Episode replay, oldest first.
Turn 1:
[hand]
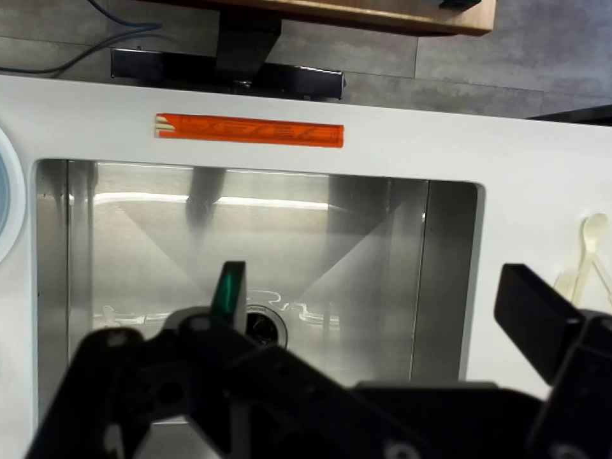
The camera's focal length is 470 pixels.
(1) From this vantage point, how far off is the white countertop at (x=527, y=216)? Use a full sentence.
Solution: From the look of it, the white countertop at (x=527, y=216) is 0.636 meters from the camera.
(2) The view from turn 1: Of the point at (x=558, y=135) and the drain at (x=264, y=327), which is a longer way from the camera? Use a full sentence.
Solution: In terms of distance to the camera, between the point at (x=558, y=135) and the drain at (x=264, y=327) the larger belongs to the drain at (x=264, y=327).
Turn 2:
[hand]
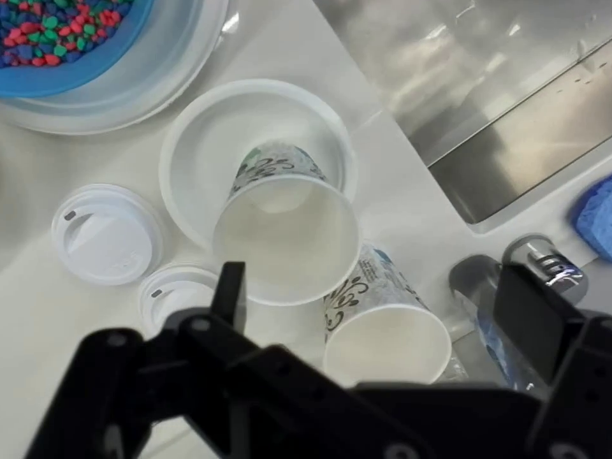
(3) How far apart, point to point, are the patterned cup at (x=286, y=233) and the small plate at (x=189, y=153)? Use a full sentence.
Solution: As the crow flies, the patterned cup at (x=286, y=233) to the small plate at (x=189, y=153) is 0.098 meters.
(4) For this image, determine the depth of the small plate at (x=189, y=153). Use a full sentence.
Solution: The depth of the small plate at (x=189, y=153) is 0.359 meters.
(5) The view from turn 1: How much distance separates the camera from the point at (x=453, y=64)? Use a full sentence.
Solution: Measured from the camera, the point at (x=453, y=64) is 1.500 meters away.
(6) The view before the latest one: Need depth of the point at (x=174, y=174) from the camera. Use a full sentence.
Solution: The point at (x=174, y=174) sits 0.699 meters from the camera.
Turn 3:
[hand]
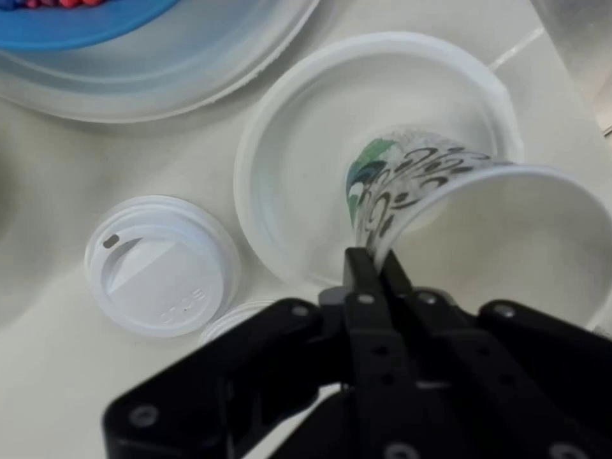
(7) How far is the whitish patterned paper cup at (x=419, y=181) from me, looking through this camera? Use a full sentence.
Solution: The whitish patterned paper cup at (x=419, y=181) sits 0.164 meters from the camera.
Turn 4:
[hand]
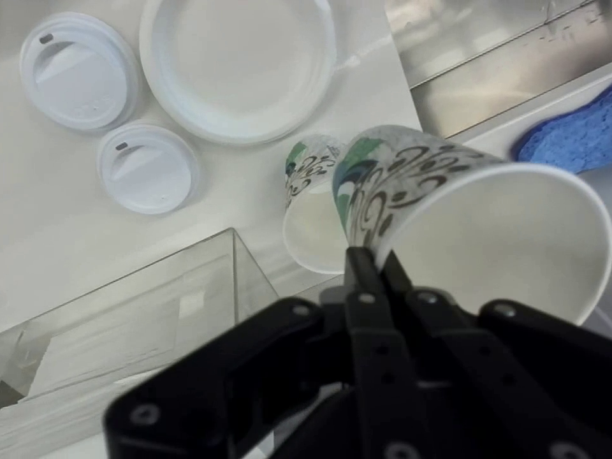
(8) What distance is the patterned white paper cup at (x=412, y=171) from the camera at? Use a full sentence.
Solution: Measured from the camera, the patterned white paper cup at (x=412, y=171) is 0.173 meters away.
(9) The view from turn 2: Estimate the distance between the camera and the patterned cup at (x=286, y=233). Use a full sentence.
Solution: The patterned cup at (x=286, y=233) appears at a camera distance of 0.352 meters.
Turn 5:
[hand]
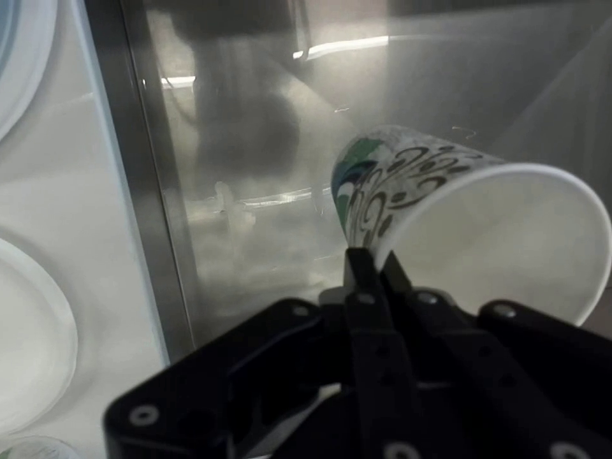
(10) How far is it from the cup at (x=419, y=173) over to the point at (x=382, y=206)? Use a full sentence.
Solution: The point at (x=382, y=206) lies at a distance from the cup at (x=419, y=173) of about 0.017 meters.
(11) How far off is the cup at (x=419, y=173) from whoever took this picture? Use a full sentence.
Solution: From the lens, the cup at (x=419, y=173) is about 0.164 meters away.
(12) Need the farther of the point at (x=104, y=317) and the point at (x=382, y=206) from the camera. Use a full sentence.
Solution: Seen from the camera, of the point at (x=104, y=317) and the point at (x=382, y=206) the further one is the point at (x=104, y=317).
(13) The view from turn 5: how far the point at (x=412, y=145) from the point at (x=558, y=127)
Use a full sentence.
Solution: Taking depth into account, the point at (x=412, y=145) and the point at (x=558, y=127) are 0.372 meters apart.
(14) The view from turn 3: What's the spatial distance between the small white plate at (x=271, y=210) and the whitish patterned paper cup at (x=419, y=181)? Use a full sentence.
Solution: As the crow flies, the small white plate at (x=271, y=210) to the whitish patterned paper cup at (x=419, y=181) is 0.117 meters.
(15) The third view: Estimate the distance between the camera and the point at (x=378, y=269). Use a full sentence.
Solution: From where the picture was taken, the point at (x=378, y=269) is about 0.154 meters away.
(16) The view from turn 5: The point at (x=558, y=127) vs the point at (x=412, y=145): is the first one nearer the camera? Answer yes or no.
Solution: No.
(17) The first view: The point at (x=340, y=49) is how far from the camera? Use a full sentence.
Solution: The distance between the camera and the point at (x=340, y=49) comes out to 1.421 meters.
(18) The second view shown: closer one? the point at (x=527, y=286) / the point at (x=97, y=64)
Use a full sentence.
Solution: Looking at the point at (x=527, y=286) and the point at (x=97, y=64), what sits nearer the lens is the point at (x=527, y=286).
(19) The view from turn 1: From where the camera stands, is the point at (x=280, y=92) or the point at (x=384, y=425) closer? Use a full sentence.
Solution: Comparing the point at (x=280, y=92) and the point at (x=384, y=425), the smaller distance from the camera belongs to the point at (x=384, y=425).
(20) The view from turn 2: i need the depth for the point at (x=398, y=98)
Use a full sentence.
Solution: Along the camera's viewing axis, the point at (x=398, y=98) is 0.532 meters out.
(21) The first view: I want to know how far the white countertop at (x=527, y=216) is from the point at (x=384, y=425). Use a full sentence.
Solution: The actual distance between the white countertop at (x=527, y=216) and the point at (x=384, y=425) is close to 0.629 meters.
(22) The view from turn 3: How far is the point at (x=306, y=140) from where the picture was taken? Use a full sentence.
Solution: The point at (x=306, y=140) is at a depth of 0.251 meters.
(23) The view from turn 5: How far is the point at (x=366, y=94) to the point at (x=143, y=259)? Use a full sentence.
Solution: A string stretched from the point at (x=366, y=94) to the point at (x=143, y=259) would measure 0.267 meters.
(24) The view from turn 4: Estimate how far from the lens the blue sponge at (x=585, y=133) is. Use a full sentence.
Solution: The camera sees the blue sponge at (x=585, y=133) at a depth of 0.451 meters.
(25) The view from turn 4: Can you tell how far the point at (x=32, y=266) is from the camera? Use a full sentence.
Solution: The point at (x=32, y=266) sits 0.461 meters from the camera.
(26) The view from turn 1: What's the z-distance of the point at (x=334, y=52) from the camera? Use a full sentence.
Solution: The depth of the point at (x=334, y=52) is 1.419 meters.
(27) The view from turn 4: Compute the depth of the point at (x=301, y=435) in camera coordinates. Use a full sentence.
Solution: Relative to the camera, the point at (x=301, y=435) sits at a depth of 0.084 meters.
